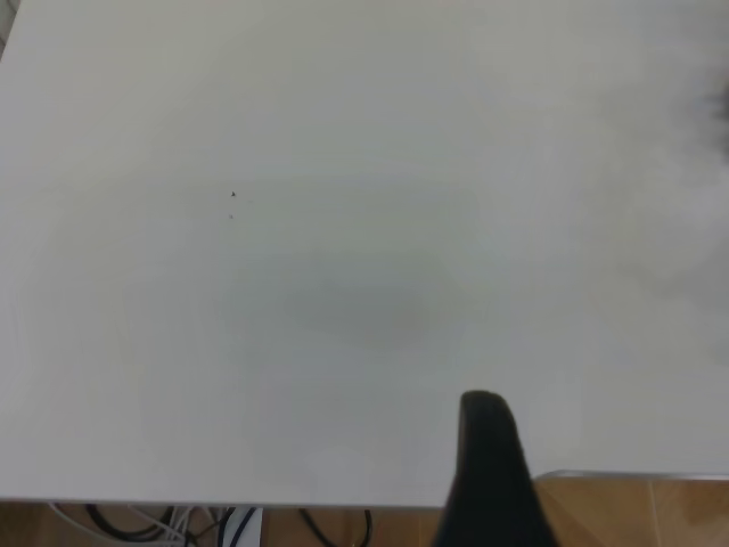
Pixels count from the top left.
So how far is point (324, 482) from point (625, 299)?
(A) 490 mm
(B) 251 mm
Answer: B
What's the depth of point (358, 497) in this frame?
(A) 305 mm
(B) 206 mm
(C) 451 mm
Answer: C
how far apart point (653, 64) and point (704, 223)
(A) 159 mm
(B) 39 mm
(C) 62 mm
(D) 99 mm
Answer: A
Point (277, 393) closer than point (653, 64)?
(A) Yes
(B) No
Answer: A
